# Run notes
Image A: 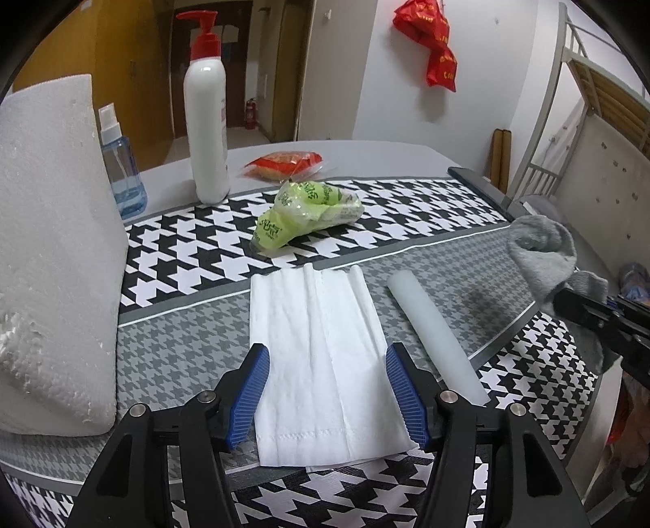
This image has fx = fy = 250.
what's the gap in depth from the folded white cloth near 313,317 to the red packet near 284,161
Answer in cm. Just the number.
11.5
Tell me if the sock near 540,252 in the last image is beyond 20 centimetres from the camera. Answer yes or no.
No.
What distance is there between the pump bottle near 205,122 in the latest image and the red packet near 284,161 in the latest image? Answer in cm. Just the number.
11.0
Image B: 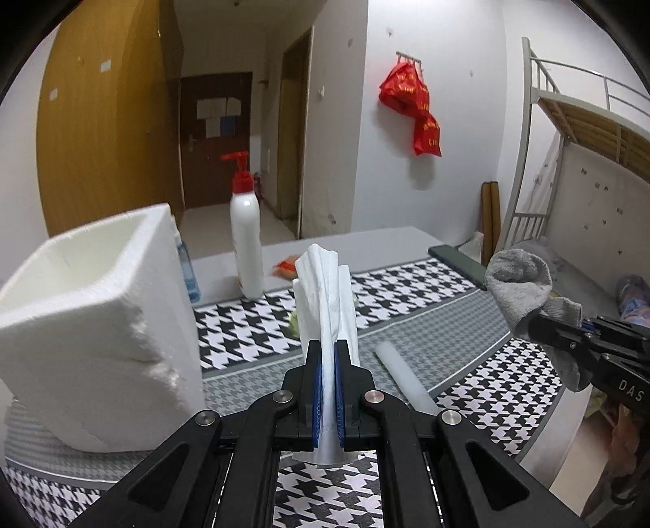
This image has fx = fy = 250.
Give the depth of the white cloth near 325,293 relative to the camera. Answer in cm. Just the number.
13.4
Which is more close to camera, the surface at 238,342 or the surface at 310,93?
surface at 238,342
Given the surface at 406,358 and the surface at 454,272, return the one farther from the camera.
surface at 454,272
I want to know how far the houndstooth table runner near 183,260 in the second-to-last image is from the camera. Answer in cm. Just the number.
17.3
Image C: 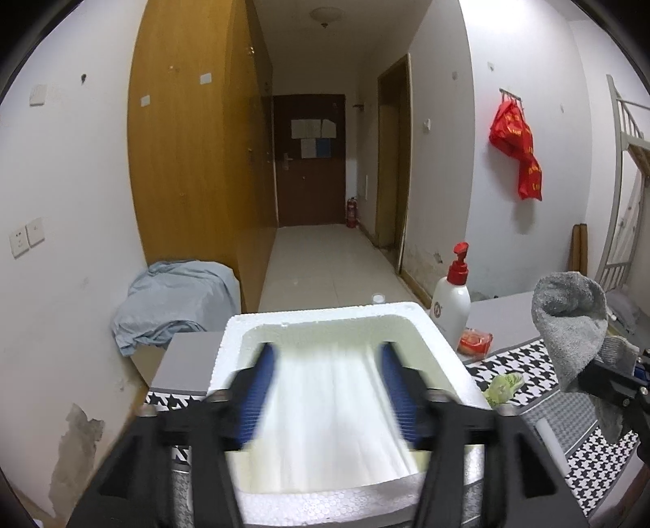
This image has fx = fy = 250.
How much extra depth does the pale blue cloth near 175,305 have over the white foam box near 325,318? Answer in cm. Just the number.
72.5
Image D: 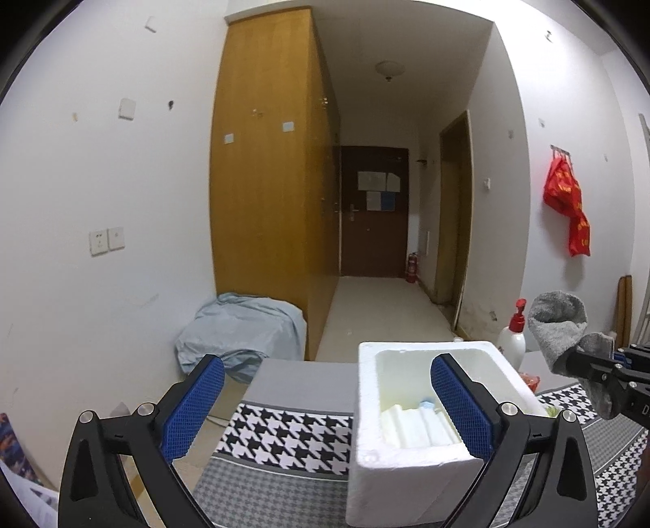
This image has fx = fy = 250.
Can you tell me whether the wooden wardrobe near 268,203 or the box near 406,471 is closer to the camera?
box
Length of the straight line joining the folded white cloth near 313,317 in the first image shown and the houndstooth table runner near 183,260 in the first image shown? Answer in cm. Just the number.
11.5
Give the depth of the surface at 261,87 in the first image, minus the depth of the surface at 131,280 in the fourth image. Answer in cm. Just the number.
160.8
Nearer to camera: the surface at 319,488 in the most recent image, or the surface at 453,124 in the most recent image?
surface at 319,488 in the most recent image
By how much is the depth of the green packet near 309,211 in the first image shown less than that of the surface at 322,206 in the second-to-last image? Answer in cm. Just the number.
355.0
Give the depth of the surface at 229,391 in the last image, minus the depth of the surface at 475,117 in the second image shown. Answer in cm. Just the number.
-34.9
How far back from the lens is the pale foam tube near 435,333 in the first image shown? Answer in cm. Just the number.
14.4
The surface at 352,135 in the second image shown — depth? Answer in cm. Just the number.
125.5
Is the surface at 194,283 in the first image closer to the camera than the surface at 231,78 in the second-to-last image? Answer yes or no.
Yes.
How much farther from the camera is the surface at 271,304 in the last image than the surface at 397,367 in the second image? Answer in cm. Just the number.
113.6
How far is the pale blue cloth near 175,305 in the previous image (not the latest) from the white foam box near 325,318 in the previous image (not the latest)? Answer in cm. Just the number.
98.2
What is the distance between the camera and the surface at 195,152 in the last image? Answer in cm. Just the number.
110.8
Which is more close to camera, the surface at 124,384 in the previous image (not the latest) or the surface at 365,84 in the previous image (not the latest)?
surface at 124,384 in the previous image (not the latest)
